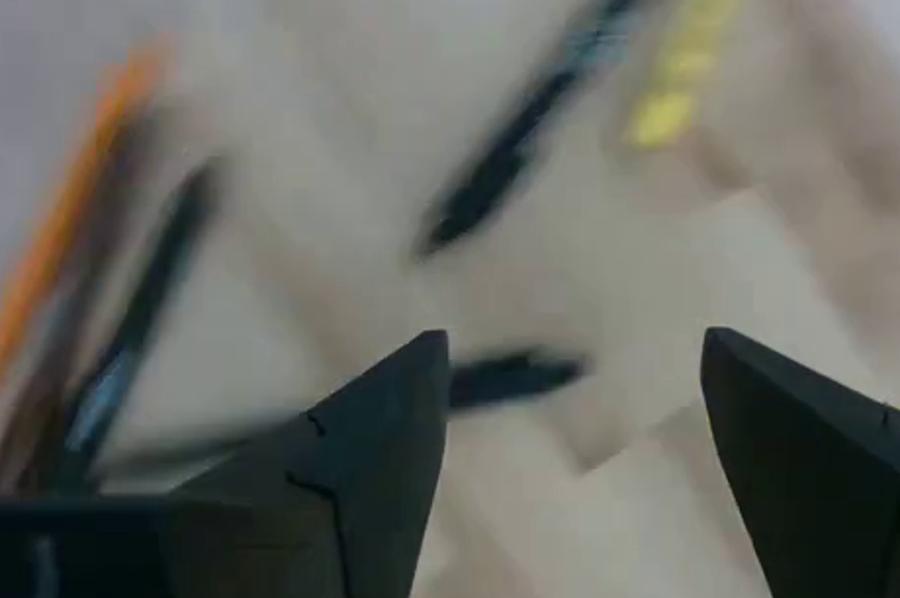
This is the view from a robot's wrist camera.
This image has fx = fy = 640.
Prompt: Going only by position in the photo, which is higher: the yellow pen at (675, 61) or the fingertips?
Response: The yellow pen at (675, 61)

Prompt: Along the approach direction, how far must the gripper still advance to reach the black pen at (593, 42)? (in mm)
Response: Roughly 92mm

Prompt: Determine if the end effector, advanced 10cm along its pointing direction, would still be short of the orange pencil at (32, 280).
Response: Nope

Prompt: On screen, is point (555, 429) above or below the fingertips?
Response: Below

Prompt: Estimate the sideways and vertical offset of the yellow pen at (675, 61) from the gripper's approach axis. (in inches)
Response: Right 1.2in, up 1.8in

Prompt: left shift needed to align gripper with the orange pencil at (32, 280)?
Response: Yep

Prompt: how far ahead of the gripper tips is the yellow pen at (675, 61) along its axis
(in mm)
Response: Roughly 91mm

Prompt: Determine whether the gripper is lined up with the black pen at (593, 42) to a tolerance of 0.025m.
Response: Nope

